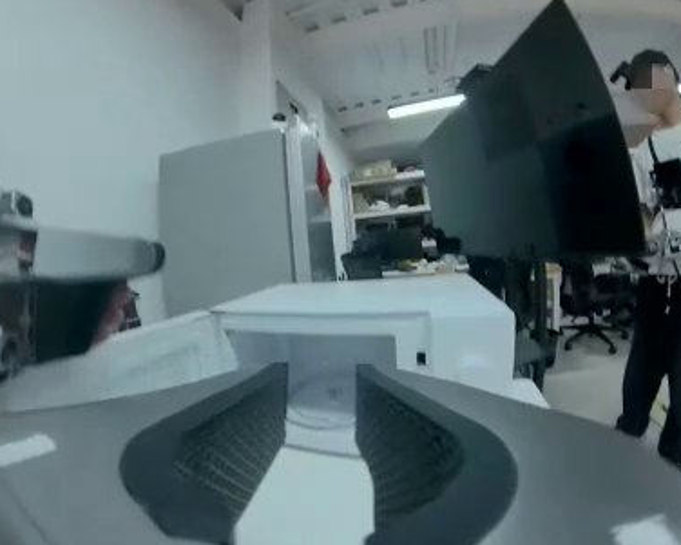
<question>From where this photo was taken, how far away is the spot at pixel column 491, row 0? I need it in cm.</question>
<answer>About 127.1 cm</answer>
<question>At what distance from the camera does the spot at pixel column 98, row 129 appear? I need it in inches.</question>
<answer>About 26.2 in</answer>
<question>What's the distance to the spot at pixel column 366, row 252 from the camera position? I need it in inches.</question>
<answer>About 96.3 in</answer>
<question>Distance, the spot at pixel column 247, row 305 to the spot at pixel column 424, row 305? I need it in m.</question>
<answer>About 0.288 m</answer>
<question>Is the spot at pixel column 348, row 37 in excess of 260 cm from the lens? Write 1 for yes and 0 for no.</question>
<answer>0</answer>
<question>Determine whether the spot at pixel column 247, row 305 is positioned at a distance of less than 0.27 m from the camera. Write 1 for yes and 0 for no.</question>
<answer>0</answer>
